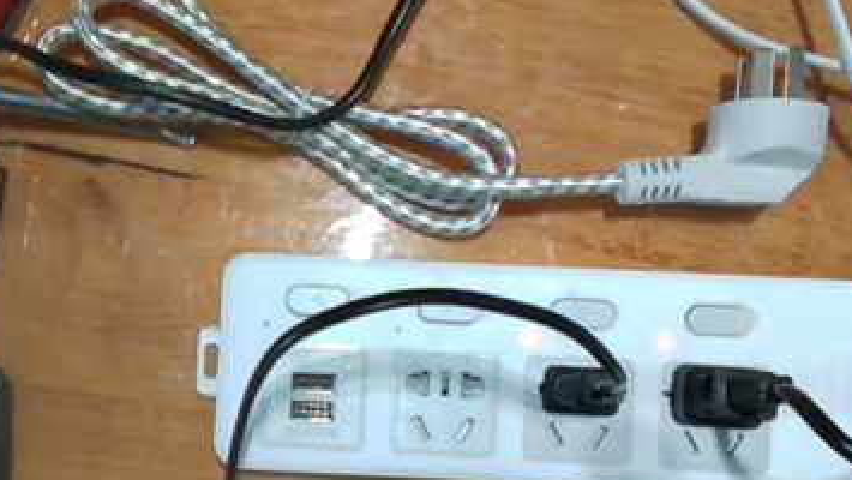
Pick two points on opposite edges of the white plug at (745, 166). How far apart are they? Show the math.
Physical size ≈ 3.4 cm
Edges: (708, 123), (777, 203)
Apparent size = √((777 - 708)² + (203 - 123)²) = 106 px
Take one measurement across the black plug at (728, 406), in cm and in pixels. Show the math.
Physical size ≈ 1.8 cm
Edges: (727, 428), (732, 368)
Apparent size = √((732 - 727)² + (428 - 368)²) = 60 px
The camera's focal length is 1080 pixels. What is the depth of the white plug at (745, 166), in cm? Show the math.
Distance = focal length · physical size / apparent size = 1080 · 3.4 / 106 = 34.6 cm
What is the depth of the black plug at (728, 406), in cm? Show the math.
Distance = focal length · physical size / apparent size = 1080 · 1.8 / 60 = 32.4 cm
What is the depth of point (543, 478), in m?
0.349
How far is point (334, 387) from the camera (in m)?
0.346
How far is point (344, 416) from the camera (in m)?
0.347
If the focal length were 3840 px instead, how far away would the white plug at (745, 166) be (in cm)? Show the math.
Distance = focal length · physical size / apparent size = 3840 · 3.4 / 106 = 123.2 cm
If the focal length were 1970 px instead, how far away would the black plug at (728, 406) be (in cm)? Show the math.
Distance = focal length · physical size / apparent size = 1970 · 1.8 / 60 = 59.1 cm
